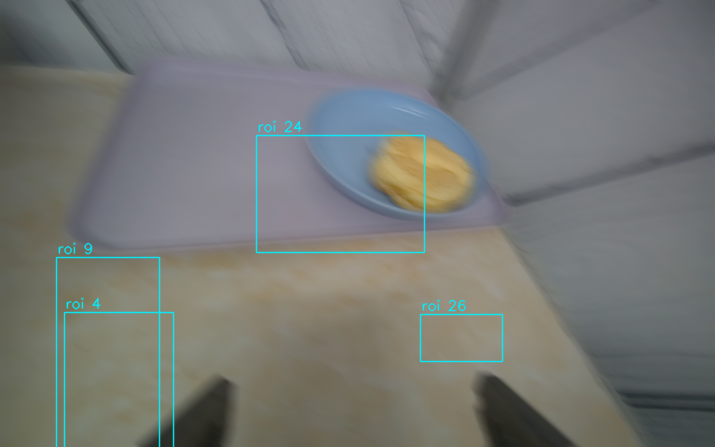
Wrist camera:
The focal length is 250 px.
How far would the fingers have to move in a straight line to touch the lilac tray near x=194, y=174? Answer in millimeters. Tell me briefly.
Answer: roughly 208 mm
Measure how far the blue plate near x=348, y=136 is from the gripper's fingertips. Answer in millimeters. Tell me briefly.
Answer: Estimated at 242 mm.
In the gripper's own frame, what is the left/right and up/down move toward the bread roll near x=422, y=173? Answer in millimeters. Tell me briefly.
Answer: 58 mm to the right and 38 mm up.
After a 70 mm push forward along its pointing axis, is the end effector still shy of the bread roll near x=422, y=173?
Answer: yes
